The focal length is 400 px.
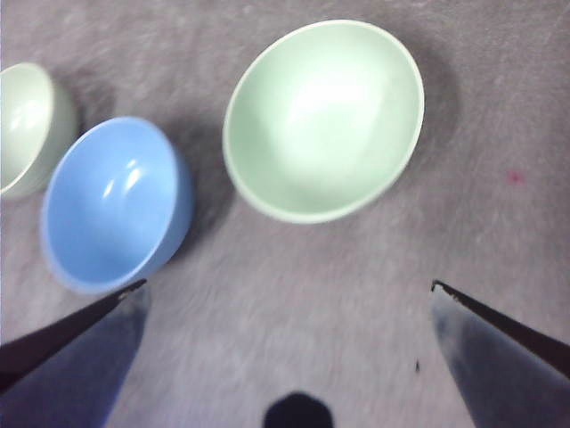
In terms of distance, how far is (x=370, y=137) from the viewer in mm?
298

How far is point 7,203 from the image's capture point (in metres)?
0.451

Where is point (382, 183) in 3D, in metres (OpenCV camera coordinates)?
(0.055, -0.018, 0.243)

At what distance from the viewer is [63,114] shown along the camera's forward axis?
1.259 ft

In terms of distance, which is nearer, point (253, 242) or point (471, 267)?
point (471, 267)

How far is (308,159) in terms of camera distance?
314mm

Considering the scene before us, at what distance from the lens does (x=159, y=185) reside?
0.366m

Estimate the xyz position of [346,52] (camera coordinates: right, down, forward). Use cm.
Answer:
(3.9, -11.3, 28.4)

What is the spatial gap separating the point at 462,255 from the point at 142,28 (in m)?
0.382

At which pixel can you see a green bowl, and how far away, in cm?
(322,120), 31.7 cm

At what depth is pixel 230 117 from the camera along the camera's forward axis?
287 mm

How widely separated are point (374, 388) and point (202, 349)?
0.136m

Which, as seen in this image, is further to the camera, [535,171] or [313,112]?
[313,112]

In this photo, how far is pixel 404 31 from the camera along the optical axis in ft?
1.019

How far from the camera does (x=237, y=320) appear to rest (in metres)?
0.312

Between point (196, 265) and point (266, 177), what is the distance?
0.104m

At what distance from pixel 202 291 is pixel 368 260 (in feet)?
0.456

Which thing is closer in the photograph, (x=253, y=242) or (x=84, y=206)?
(x=253, y=242)
